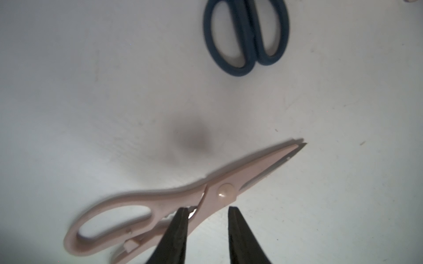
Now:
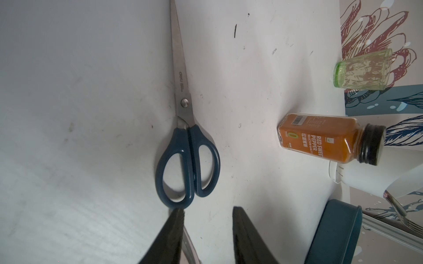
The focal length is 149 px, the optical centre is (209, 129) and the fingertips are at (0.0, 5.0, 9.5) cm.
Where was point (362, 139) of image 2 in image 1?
out of view
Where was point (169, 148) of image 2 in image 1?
out of view
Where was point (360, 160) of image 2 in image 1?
out of view
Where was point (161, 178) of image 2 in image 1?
[210, 34]
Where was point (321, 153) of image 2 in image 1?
out of view
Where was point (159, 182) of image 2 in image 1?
[209, 39]
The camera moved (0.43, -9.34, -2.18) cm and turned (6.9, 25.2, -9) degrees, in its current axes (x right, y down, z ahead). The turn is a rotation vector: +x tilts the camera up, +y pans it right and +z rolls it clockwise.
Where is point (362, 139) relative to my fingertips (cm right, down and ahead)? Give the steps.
Same point in image 1: out of view, so can't triangulate
Estimated depth ≈ 15.9 cm
Right of the camera ≈ 16.5 cm
Down from the camera ≈ 1.0 cm
From the fingertips = (right, down, depth) − fingertips = (16.5, 1.0, 15.9) − (0.0, 5.0, 9.5) = (16.5, -4.0, 6.4) cm
Would closing now pinch that exact spot? no
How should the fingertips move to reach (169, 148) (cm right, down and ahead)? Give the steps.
Same point in image 1: out of view, so can't triangulate
Estimated depth ≈ 12.5 cm
Right of the camera = (x − centre x) × depth ÷ focal length = (169 − 209) × 12.5 ÷ 149 = -3.4 cm
Down from the camera = (y − centre y) × depth ÷ focal length = (148 − 129) × 12.5 ÷ 149 = 1.6 cm
From the fingertips = (right, down, depth) − fingertips = (-3.4, 1.6, 12.5) − (0.0, 5.0, 9.5) = (-3.4, -3.4, 3.0) cm
Would closing now pinch that exact spot? no
